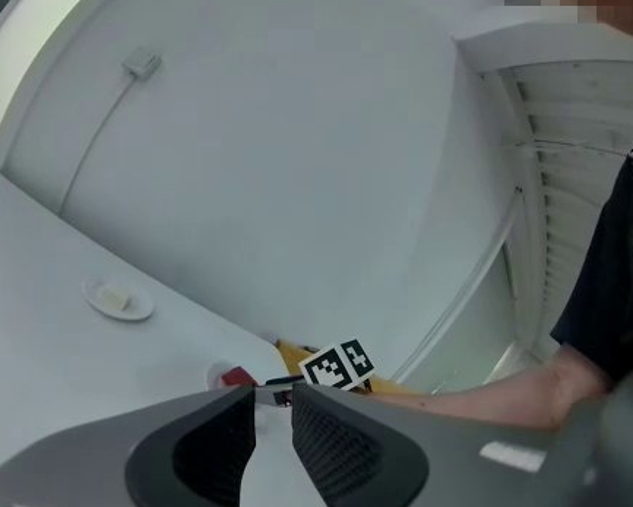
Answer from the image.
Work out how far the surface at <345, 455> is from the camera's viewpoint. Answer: 5.7 centimeters
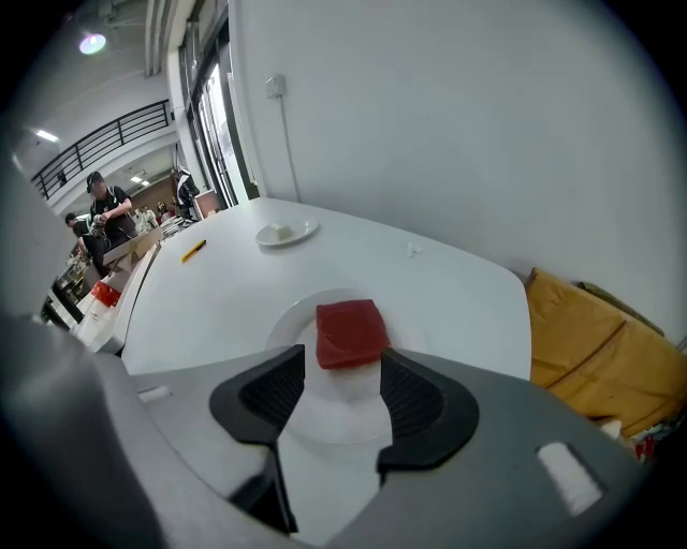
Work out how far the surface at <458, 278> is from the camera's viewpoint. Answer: 19.9 centimeters
